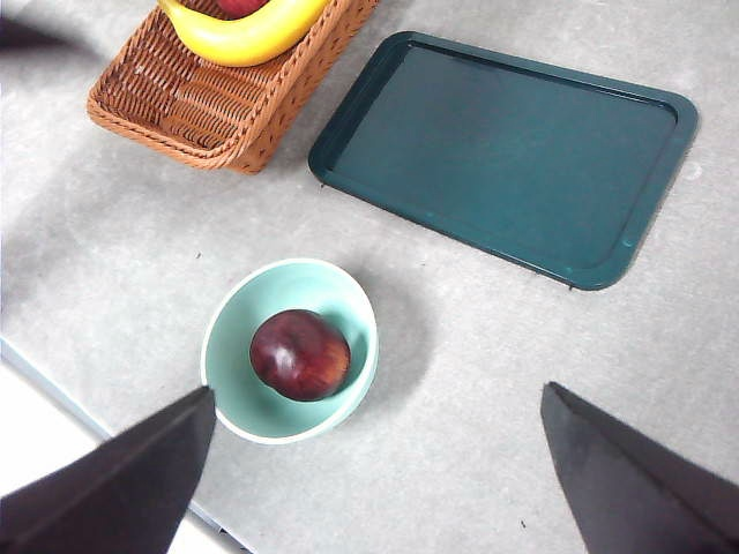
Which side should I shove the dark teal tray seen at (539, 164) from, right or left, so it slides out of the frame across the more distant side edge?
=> right
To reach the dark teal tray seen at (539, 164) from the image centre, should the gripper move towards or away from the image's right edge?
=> towards
